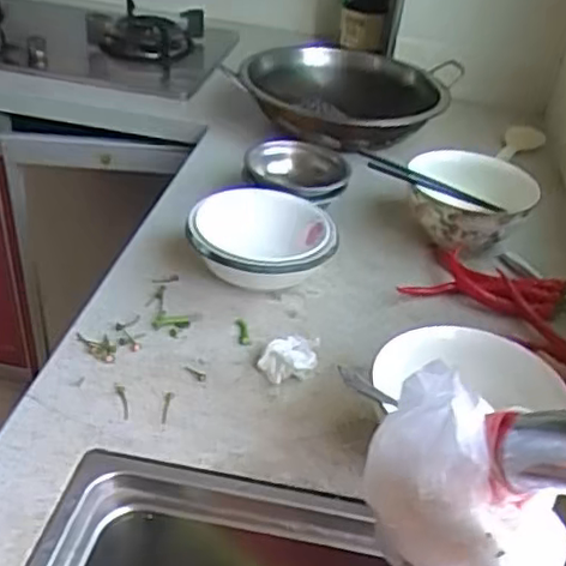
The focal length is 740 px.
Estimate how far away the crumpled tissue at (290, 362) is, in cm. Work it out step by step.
Endpoints: (256, 362), (317, 362)
True span ≈ 6.2 cm
Apparent span = 317 - 256 = 61 px
Distance = focal length × true span / apparent span = 740 × 6.2 / 61 = 75.2 cm
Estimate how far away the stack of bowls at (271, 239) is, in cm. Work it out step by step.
Endpoints: (186, 235), (338, 235)
True span ≈ 17.8 cm
Apparent span = 338 - 186 = 152 px
Distance = focal length × true span / apparent span = 740 × 17.8 / 152 = 86.7 cm
